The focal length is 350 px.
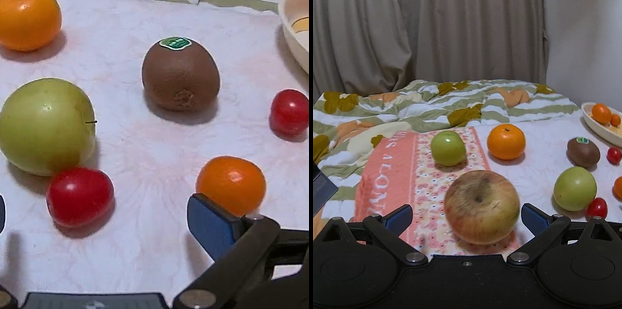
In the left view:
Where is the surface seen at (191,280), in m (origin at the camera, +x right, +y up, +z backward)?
(0.020, -0.064, -0.169)

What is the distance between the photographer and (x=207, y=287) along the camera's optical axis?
0.068m

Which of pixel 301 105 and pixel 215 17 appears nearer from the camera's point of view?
pixel 301 105

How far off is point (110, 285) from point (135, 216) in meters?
0.041

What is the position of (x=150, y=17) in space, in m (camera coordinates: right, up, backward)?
(-0.001, 0.129, -0.316)

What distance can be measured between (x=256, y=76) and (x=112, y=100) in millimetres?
124

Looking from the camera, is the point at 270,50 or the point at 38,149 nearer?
the point at 38,149

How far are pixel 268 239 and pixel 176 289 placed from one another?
91mm

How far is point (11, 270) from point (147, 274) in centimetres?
6.8

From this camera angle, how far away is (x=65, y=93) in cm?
17.5

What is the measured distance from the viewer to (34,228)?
17.5cm

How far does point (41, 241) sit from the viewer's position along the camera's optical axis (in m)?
0.171

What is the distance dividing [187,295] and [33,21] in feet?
0.784

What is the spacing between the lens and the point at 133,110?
237 millimetres

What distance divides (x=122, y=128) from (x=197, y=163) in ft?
0.176

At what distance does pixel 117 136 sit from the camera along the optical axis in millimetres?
221

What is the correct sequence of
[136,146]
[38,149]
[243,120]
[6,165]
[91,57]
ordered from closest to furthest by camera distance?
1. [38,149]
2. [6,165]
3. [136,146]
4. [243,120]
5. [91,57]

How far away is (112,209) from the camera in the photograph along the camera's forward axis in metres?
0.189

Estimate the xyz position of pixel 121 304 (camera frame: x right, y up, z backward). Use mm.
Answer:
(-5, -28, -60)

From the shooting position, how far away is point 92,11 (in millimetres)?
312

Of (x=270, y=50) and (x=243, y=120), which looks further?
(x=270, y=50)

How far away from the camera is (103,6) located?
0.320 metres

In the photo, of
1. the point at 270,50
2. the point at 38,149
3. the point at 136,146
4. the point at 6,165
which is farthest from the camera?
the point at 270,50
